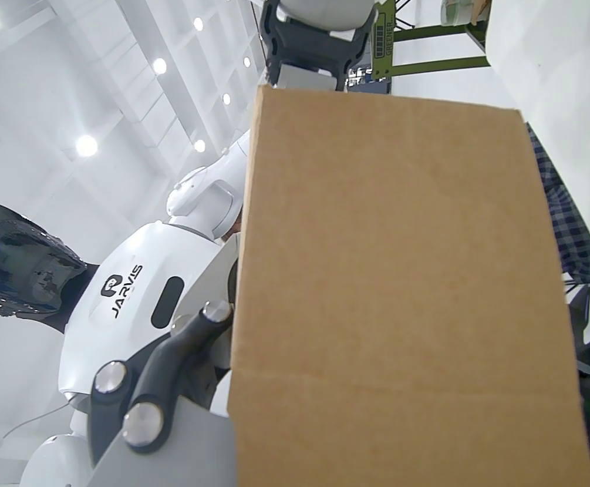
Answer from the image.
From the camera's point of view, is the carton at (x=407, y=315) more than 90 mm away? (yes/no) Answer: No.
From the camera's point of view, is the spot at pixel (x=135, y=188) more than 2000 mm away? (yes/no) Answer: Yes.
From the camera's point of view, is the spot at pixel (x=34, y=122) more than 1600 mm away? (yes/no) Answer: Yes.
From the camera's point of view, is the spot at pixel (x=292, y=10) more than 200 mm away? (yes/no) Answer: No.
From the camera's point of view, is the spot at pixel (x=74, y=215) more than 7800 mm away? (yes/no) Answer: No.
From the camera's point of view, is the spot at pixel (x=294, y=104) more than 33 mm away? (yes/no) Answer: Yes.
